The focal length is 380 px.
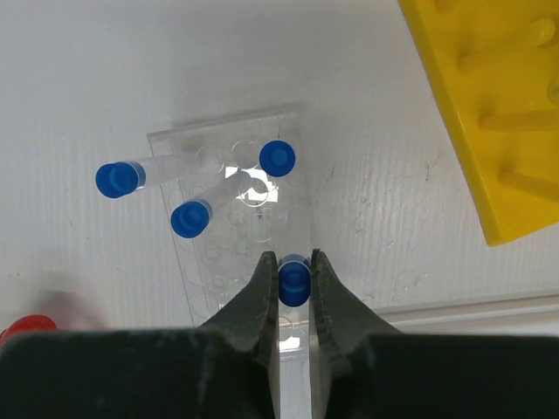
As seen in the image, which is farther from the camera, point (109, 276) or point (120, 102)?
point (109, 276)

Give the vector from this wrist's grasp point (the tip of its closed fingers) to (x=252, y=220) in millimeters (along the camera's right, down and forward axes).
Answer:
(-23, -13, 79)

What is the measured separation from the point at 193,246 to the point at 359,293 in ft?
0.35

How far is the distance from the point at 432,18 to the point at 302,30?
0.07m

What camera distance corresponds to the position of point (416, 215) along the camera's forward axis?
21.9 cm

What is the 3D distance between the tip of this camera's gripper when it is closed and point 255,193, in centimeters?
8.4

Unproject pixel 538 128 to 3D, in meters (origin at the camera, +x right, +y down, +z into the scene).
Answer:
(0.104, -0.033, 0.145)

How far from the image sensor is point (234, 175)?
224 mm

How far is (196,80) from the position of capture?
216mm

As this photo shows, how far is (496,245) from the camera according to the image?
0.21m

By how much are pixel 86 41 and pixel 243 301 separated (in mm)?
197

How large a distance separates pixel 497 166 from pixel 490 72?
0.05 m

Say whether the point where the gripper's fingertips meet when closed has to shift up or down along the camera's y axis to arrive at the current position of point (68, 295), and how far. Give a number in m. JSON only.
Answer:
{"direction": "down", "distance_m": 0.036}

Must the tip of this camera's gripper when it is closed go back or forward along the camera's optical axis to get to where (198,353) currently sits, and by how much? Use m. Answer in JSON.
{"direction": "back", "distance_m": 0.116}

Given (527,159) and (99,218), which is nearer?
(527,159)

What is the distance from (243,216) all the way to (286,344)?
0.544ft

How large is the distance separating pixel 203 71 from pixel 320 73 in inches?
2.57

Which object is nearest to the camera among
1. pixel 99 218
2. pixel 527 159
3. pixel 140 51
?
pixel 527 159

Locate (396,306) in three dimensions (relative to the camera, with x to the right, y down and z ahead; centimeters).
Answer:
(7.3, 6.1, 23.0)

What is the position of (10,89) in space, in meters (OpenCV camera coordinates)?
(-0.156, -0.070, 0.227)

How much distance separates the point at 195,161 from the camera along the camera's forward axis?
0.737 feet

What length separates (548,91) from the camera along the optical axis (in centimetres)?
18.6

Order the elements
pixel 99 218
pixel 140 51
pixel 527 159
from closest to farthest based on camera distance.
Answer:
pixel 527 159, pixel 140 51, pixel 99 218

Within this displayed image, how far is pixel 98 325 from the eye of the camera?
0.25 metres

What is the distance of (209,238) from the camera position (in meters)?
0.23

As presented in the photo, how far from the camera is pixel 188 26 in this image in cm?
21.1

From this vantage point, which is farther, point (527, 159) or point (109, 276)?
point (109, 276)
